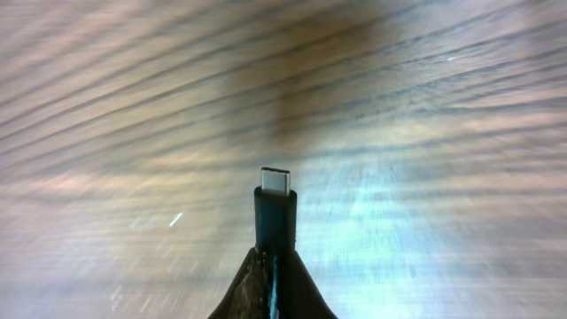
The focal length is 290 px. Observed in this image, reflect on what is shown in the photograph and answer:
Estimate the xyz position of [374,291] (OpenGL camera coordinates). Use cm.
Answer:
(4.8, -6.9, -14.8)

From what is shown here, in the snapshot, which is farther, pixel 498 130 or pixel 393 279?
pixel 393 279

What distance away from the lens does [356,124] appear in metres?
0.111

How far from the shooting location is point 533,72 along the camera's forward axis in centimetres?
9.4

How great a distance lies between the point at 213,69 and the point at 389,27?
64 millimetres

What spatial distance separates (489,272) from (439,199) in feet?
0.160

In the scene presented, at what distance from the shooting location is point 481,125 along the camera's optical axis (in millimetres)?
104

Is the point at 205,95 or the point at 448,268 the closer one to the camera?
the point at 205,95

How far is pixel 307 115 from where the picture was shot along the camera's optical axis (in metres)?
0.112

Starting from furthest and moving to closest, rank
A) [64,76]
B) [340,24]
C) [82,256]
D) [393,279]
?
[82,256], [393,279], [64,76], [340,24]

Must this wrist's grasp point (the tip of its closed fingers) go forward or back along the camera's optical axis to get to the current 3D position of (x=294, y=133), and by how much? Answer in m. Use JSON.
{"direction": "forward", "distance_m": 0.021}

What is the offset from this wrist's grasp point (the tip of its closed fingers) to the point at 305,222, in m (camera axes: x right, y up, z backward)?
(0.012, 0.005, -0.040)

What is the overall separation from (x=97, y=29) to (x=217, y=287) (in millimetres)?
140

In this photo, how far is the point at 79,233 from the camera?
161 millimetres

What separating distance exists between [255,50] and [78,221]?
137 mm

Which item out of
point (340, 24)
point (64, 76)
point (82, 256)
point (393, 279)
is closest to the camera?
point (340, 24)

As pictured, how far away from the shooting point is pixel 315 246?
14.0 cm

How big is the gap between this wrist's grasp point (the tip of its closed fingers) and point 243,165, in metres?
0.047

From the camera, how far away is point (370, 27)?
0.095 meters

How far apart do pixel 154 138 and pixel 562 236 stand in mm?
178

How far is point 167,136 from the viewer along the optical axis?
0.411 ft

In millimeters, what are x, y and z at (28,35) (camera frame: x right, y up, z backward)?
(-101, 49, -114)

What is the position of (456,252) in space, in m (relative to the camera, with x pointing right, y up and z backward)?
(0.080, -0.043, -0.130)

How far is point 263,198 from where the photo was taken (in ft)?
0.277

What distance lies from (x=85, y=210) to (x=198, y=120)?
0.089m

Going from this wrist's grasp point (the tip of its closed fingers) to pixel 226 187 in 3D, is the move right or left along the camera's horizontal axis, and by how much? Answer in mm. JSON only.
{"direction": "left", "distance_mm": 25}

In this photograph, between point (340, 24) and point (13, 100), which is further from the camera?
point (13, 100)
